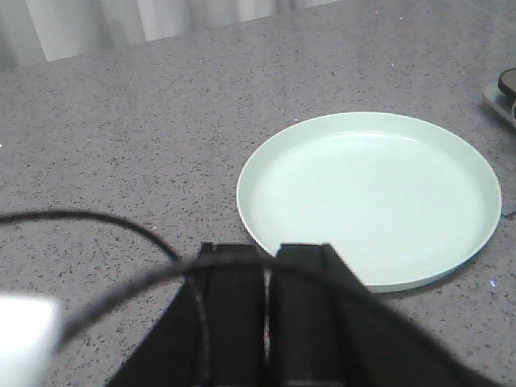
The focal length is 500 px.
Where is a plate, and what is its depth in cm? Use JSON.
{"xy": [387, 188], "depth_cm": 37.4}
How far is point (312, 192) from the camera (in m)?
0.38
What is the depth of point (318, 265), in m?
0.10
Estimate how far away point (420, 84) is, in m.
0.49
